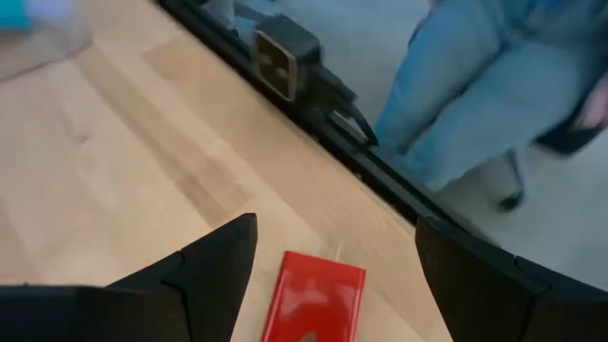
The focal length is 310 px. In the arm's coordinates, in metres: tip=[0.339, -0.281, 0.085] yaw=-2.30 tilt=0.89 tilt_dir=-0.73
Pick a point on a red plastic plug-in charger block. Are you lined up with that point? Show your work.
Red plastic plug-in charger block: pixel (313, 313)
Where the gripper would land if lowered vertically: (326, 270)
Gap right in the image ≈ -0.007 m
Gap up in the image ≈ -0.021 m
Image right, in the arm's axes = (cos(yaw), sin(yaw)) = (cos(-2.30), sin(-2.30)) = (-0.666, -0.746)
Image up, in the arm's axes = (-sin(yaw), cos(yaw)) = (0.746, -0.666)
Move = gap right × image right + gap up × image up = -0.007 × (-0.666, -0.746) + (-0.021) × (0.746, -0.666) = (-0.011, 0.019) m
New position = tip + move = (0.339, -0.281) + (-0.011, 0.019) = (0.328, -0.262) m
Distance to move = √((-0.011)² + 0.019²) = 0.022 m
Lined up (within 0.02 m)? 0.022 ≥ 0.02, so no
